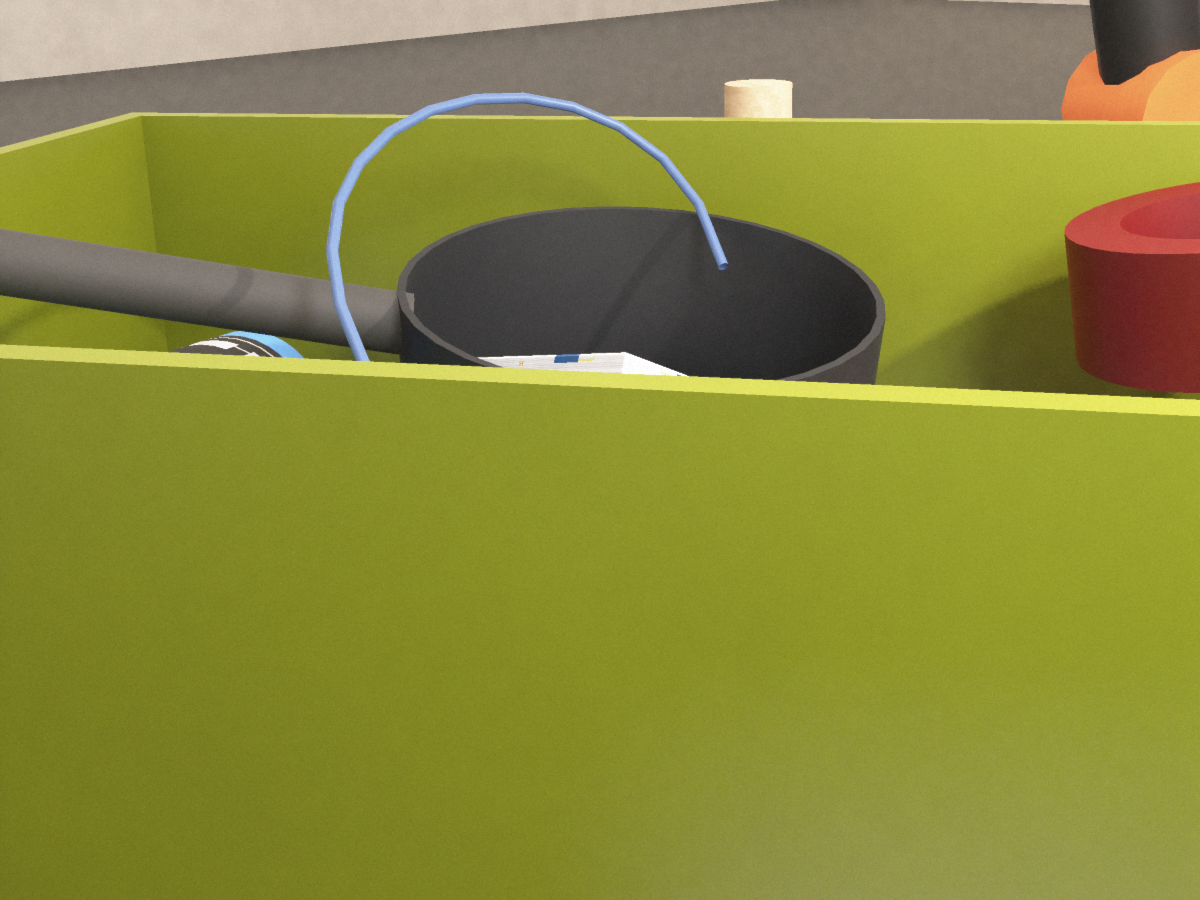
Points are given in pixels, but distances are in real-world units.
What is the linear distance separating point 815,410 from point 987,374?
40.4cm

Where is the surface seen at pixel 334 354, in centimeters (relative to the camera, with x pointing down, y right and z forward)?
(-4.5, -12.6, 78.4)

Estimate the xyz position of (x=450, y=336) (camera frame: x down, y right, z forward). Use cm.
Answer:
(-4.3, -5.7, 63.0)

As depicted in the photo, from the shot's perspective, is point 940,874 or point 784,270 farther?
point 784,270

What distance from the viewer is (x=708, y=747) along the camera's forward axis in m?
0.357

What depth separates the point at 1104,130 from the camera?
0.667 meters

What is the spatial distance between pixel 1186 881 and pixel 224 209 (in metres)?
0.562

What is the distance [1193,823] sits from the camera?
0.336 meters

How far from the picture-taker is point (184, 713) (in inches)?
15.30

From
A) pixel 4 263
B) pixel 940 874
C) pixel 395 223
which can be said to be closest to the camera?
pixel 940 874

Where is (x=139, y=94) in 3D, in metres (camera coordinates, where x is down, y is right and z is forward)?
(-0.597, -0.774, 2.777)

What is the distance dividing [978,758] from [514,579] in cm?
10.4

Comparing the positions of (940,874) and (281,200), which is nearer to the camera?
(940,874)

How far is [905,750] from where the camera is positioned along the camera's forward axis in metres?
0.346

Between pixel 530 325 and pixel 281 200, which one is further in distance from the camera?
pixel 281 200

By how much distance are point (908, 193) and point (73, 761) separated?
431 mm

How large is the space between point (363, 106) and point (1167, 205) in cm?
206.3

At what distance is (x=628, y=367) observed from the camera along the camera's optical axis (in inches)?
20.93

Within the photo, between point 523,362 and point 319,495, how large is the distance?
213 mm

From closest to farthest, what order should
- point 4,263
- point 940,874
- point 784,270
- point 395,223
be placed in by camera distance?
1. point 940,874
2. point 4,263
3. point 784,270
4. point 395,223

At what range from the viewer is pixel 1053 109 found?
232.4cm

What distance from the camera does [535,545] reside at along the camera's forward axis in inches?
13.85

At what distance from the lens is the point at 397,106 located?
2.538 m
